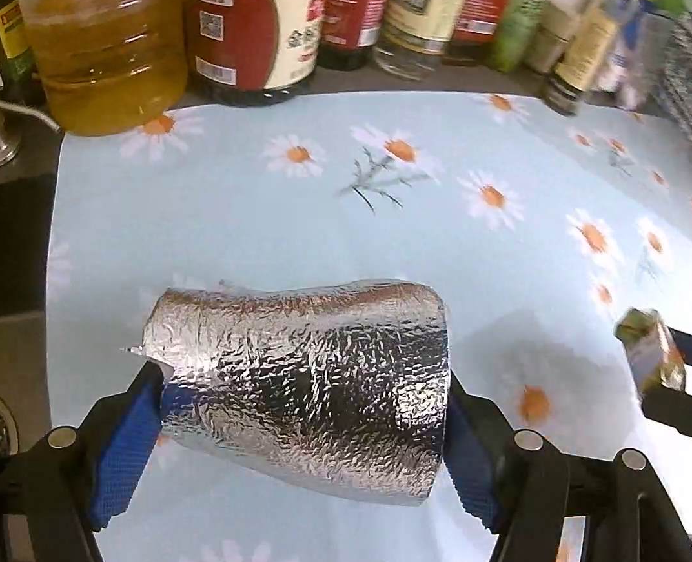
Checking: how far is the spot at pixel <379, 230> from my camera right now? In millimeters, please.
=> 239
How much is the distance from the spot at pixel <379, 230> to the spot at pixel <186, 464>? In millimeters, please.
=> 168
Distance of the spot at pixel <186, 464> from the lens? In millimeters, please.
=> 159
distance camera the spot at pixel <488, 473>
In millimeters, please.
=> 69
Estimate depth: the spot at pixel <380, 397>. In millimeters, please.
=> 97
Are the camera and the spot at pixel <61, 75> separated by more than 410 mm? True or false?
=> False
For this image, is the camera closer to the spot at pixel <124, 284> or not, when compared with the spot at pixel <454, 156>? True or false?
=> True
